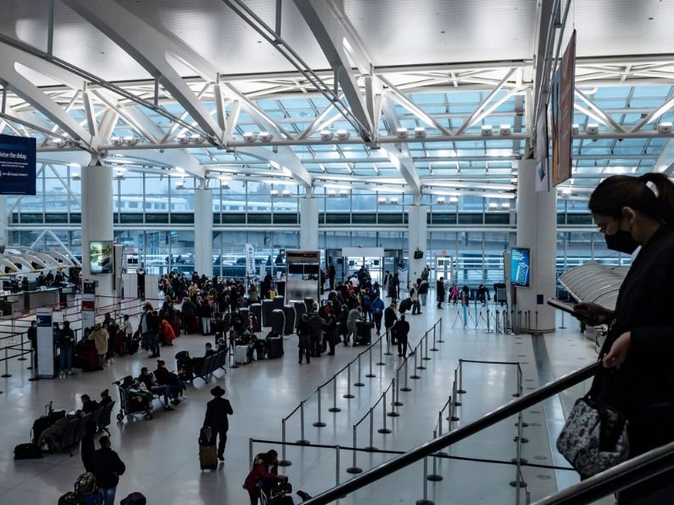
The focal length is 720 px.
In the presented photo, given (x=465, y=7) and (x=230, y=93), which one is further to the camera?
(x=230, y=93)

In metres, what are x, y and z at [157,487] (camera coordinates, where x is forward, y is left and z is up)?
(9.33, 2.35, -3.08)

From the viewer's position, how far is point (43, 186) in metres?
45.8

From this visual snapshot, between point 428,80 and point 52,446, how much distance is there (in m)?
16.3

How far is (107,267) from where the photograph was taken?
2744cm

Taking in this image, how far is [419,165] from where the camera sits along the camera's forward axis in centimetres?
3914

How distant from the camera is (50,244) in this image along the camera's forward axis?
4686 cm

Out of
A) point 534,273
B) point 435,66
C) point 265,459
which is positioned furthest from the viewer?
point 534,273

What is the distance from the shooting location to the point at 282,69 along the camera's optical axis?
20.7 m

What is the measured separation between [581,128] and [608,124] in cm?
773

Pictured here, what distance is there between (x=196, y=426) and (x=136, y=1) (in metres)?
8.93

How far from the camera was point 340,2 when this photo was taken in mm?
14728

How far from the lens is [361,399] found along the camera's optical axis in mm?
14242

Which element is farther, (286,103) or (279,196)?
(279,196)

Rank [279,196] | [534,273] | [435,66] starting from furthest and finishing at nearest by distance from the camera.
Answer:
1. [279,196]
2. [534,273]
3. [435,66]

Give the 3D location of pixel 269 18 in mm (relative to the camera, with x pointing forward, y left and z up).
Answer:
(15841, 1497, 5146)

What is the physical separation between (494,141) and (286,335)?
52.9ft

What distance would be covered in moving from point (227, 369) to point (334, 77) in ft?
24.2

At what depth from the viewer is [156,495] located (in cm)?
908

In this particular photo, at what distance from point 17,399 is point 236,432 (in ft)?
16.4

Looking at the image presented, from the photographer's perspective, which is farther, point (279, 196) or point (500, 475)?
point (279, 196)

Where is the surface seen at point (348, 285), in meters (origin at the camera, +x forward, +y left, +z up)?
(29.87, -0.46, -1.37)

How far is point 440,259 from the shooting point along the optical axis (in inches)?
1511
